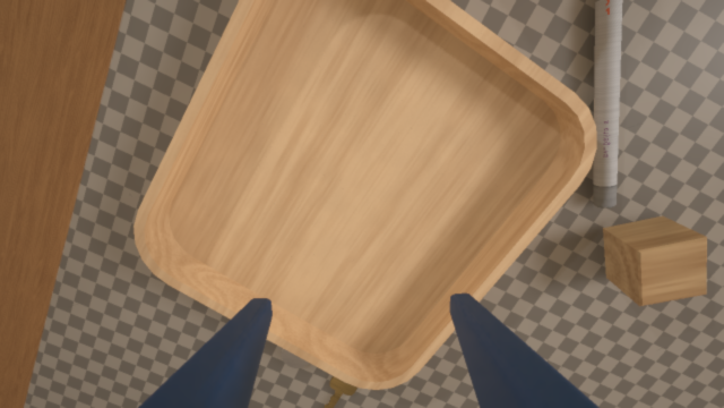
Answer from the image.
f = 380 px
The estimated depth of the tray located at 360,176 from the camera is 10 inches.
The range from the camera to the cube located at 655,260 is 9 inches.
A straight line from the cube located at 655,260 to the marker located at 606,100 would be 4 inches long.
The marker located at 606,100 has a depth from the camera of 9 inches.
The key located at 339,391 sits 12 inches from the camera.
The distance between the lens and the surface at 186,0 is 9 inches.
Relative to the camera, the surface at 438,298 sits at a depth of 11 inches.
